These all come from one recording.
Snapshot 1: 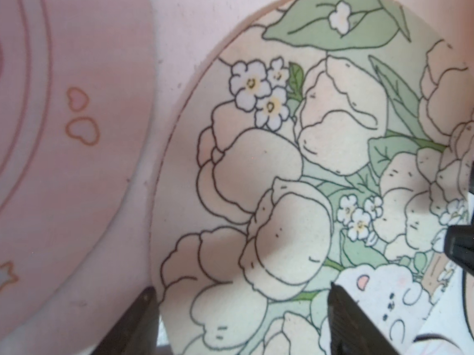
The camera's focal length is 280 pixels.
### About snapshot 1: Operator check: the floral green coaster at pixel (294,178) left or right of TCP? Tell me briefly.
Right, no doubt.

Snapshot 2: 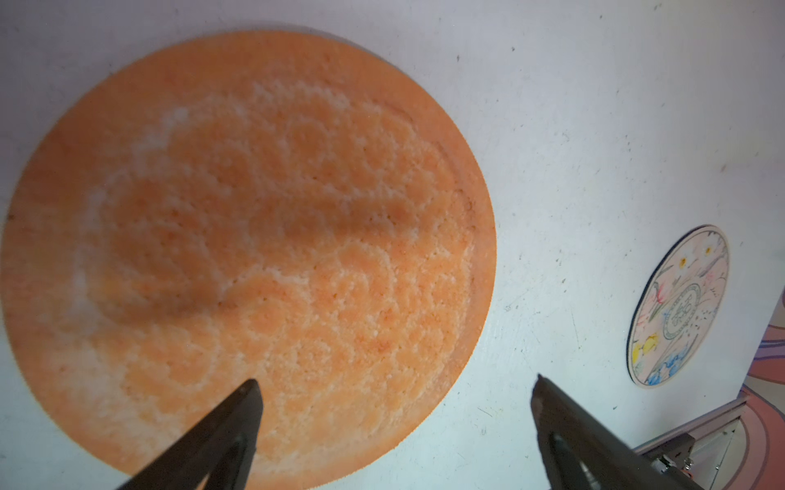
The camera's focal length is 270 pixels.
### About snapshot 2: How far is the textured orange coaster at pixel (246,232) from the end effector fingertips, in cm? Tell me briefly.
Looks like 8.4 centimetres.

